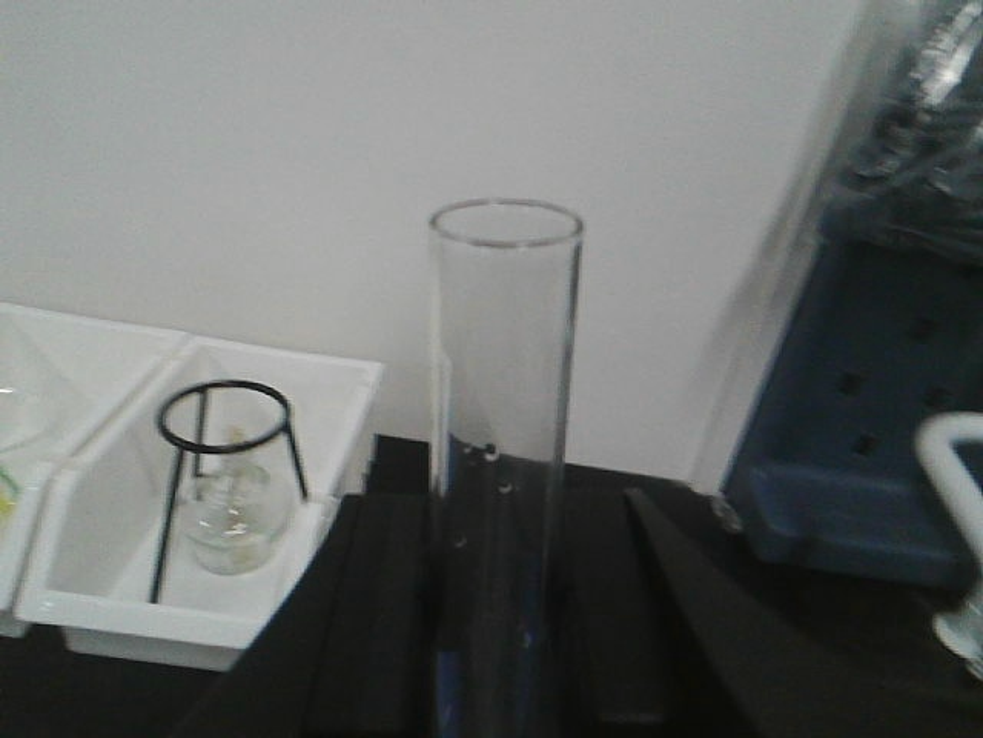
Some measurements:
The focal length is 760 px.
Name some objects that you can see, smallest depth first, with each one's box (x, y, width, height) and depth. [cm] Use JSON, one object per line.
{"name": "white plastic tray", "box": [17, 338, 364, 331], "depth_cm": 46.5}
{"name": "clear plastic bag", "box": [823, 0, 160, 264], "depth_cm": 46.9}
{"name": "clear glass bottle", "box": [181, 452, 111, 123], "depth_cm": 50.7}
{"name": "white plastic tray", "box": [0, 303, 189, 334], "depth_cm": 60.5}
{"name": "dark blue plastic bin", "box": [723, 243, 260, 344], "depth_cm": 65.3}

